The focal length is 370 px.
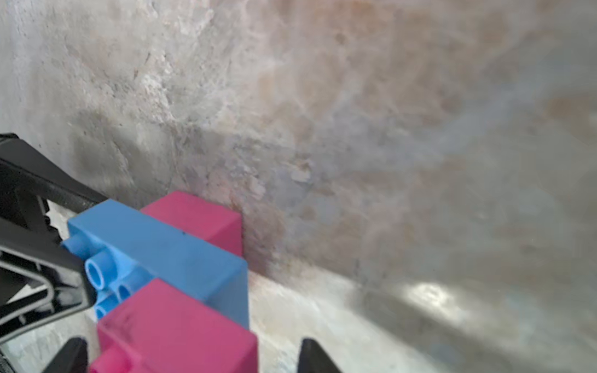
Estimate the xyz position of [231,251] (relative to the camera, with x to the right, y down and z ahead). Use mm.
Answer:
(-23, 20, 123)

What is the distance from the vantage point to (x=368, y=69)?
0.091 m

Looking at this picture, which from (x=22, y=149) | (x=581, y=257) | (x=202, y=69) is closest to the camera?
(x=581, y=257)

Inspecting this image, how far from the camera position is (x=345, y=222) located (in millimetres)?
107

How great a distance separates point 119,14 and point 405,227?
0.118m

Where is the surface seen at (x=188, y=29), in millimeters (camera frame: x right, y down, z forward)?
(-35, -48, 112)

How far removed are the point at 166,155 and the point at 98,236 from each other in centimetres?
4.1

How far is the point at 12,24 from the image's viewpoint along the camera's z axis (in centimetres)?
16.9

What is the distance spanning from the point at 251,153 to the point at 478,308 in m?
0.065

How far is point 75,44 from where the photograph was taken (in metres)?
0.144

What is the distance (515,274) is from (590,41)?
0.141 ft

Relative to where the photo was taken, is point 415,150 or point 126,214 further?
point 126,214

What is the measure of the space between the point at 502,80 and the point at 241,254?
3.31 inches

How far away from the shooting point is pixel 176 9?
0.111 m

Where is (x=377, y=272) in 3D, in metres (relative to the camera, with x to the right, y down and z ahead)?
(0.019, 0.020, 0.107)

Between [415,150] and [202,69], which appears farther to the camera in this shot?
[202,69]

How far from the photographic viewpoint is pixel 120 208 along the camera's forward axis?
0.385ft

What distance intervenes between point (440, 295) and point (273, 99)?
6.1 cm

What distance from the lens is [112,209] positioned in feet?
0.382

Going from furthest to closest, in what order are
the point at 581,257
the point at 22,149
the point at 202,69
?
1. the point at 22,149
2. the point at 202,69
3. the point at 581,257

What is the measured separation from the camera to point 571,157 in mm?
81

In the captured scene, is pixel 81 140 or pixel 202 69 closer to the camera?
pixel 202 69

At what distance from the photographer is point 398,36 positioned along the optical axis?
0.086 meters
